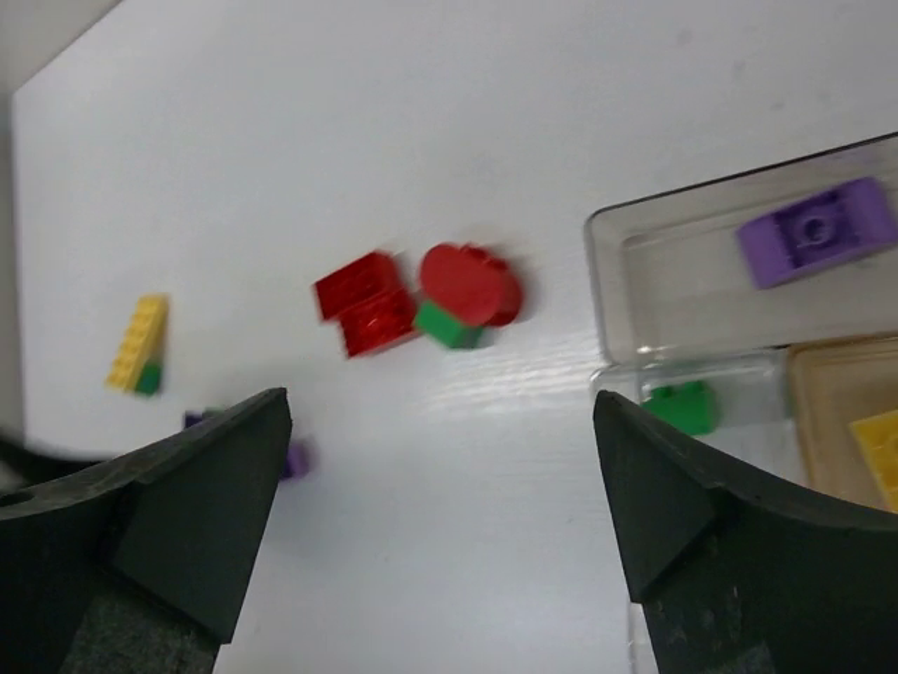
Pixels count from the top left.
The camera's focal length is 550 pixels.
How far do I shift left or right to line up with the green lego near 431,319 (mm)?
14 millimeters to the left
In the approach direction, what's the distance between the fingertips and the green lego near 431,319 (mm)?
146 millimeters
What's the approach distance from the fingertips to the purple lego near 839,225 (mm)?
115 millimeters
